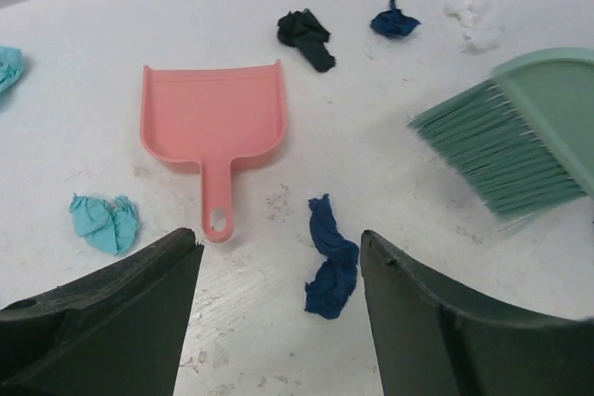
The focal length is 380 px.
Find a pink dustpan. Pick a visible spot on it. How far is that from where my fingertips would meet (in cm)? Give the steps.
Where the fingertips would meet: at (276, 236), depth ~ 14.9 cm
Pink dustpan: at (214, 110), depth ~ 39.0 cm
Ahead = object depth - fingertip depth = 39.0 - 14.9 = 24.1 cm
Right of the fingertips ~ -7.3 cm
Down from the fingertips ~ -10.3 cm
Straight-line distance = sqrt(ahead**2 + right**2 + down**2) = sqrt(24.1**2 + (-7.3)**2 + (-10.3)**2) = 27.2 cm
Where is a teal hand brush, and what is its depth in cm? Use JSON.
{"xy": [544, 135], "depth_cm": 22.4}
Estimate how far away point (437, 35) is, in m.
0.443
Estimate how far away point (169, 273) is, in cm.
11.7
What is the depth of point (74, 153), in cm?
36.8
